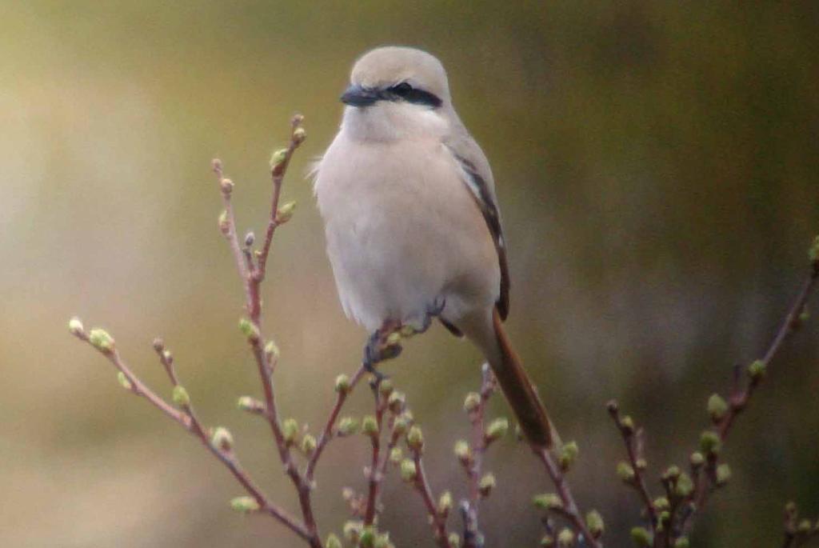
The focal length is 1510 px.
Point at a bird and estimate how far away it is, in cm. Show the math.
Location: (418, 219)
Edges: (363, 56), (537, 446)
Size in pixels = sqrt((537 - 363)^2 + (446 - 56)^2) = 427 px
Real size: about 15.7 cm
Distance = focal length * real size / size in pixels = 1510 * 15.7 / 427 = 55.5 cm
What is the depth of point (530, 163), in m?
0.626
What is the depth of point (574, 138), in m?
0.629
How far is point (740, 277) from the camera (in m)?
0.634
